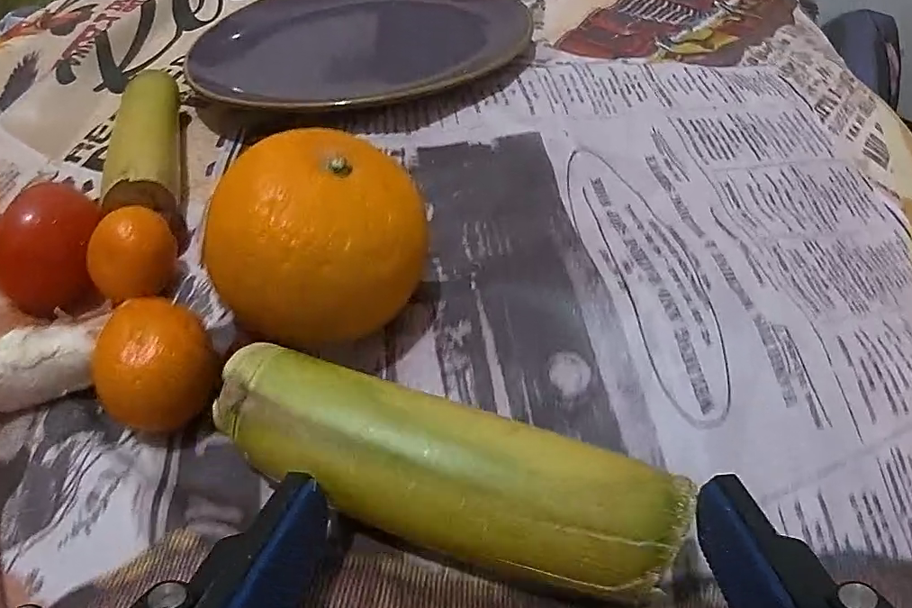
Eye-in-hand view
[request] Does the yellow-green corn cob at pixel <487, 491> have a width larger than 4.4cm? Yes or no?
[reply] No
